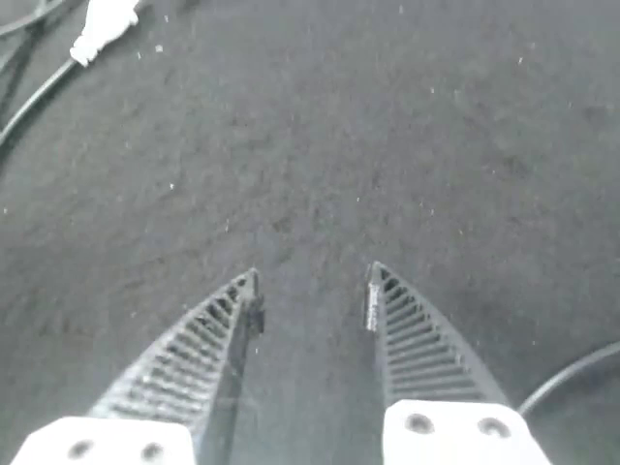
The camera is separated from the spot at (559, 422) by 15.5 cm.
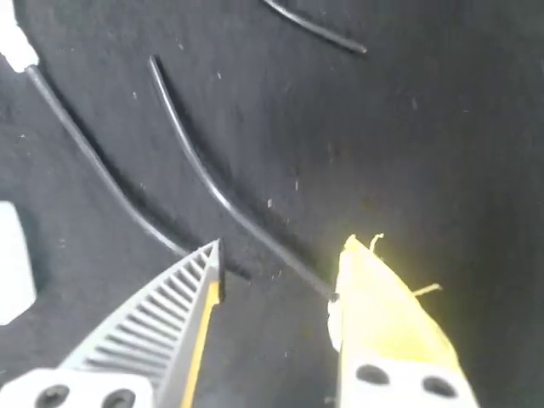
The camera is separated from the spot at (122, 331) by 8.8 cm.
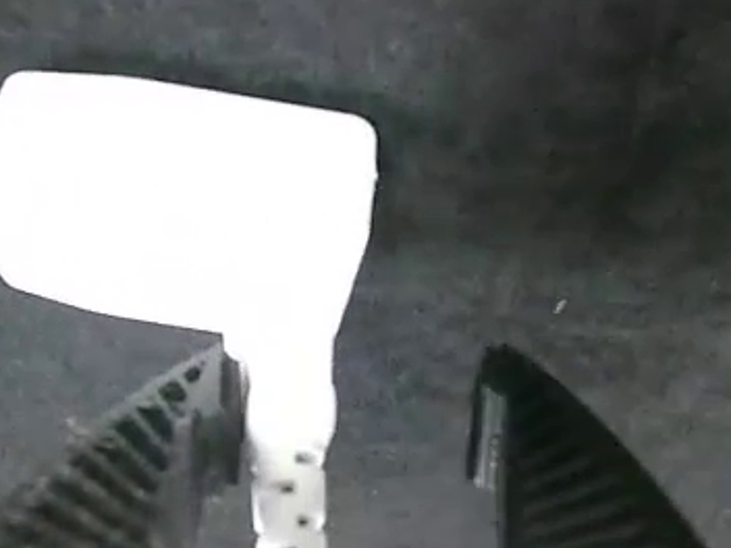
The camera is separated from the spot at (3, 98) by 11.9 cm.
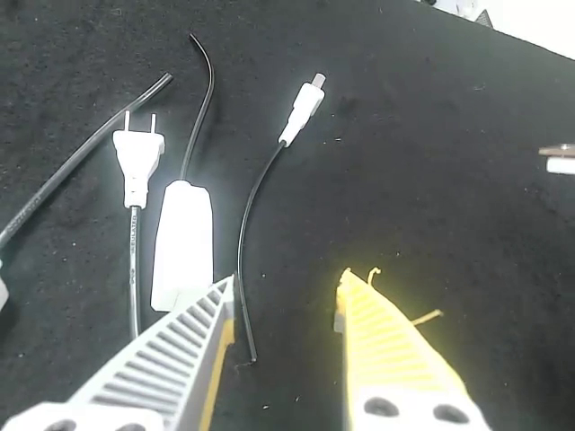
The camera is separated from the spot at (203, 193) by 18.3 cm.
